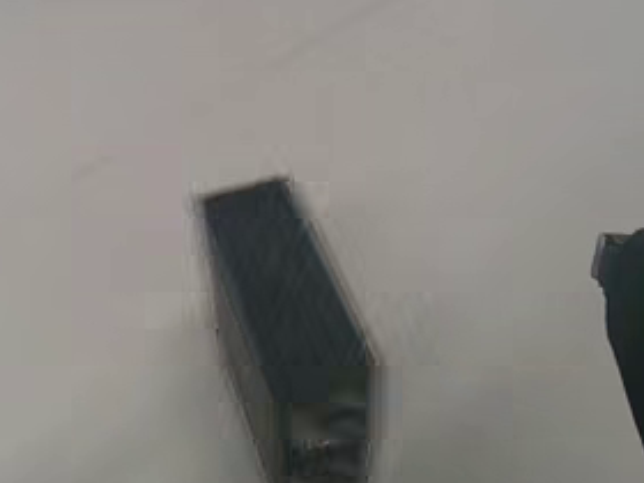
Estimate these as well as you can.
depth of the surface at <635, 343>
In cm, please. 9.6 cm
depth of the box at pixel <286, 341>
In cm, please. 15.7 cm
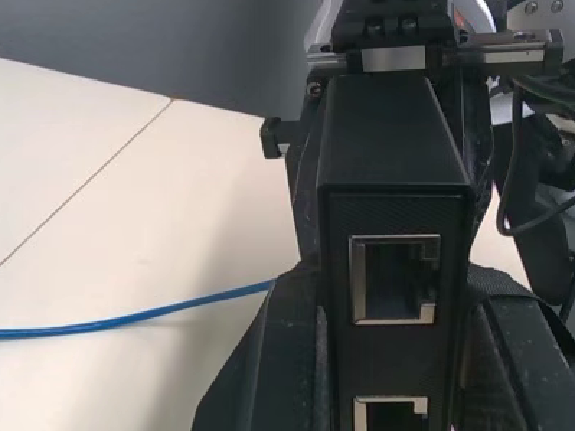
depth of the table at pixel <65, 420>
In cm, please. 28.0 cm
depth of the box at pixel <394, 268>
In cm, please. 7.7 cm
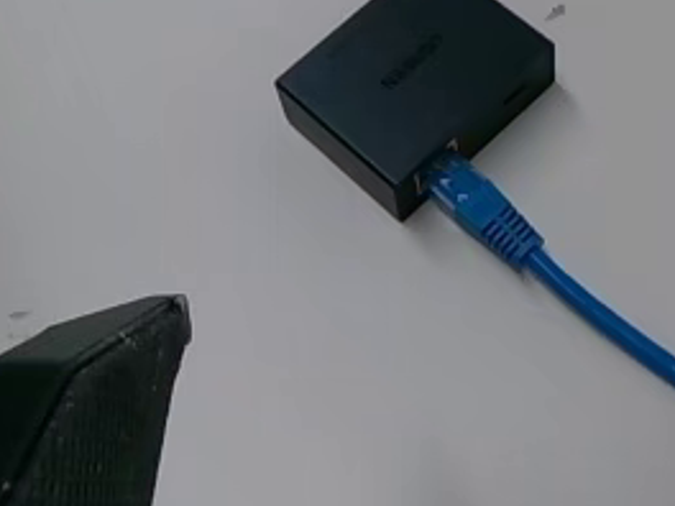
depth of the surface at <632, 146>
In cm, please. 23.7 cm
depth of the plug at pixel <474, 203>
In cm, please. 23.0 cm
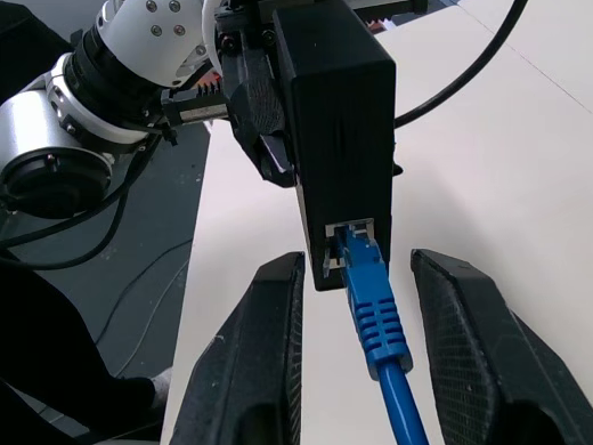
depth of the surface at <322, 166>
In cm, please. 11.0 cm
depth of the surface at <87, 81>
In cm, please. 23.8 cm
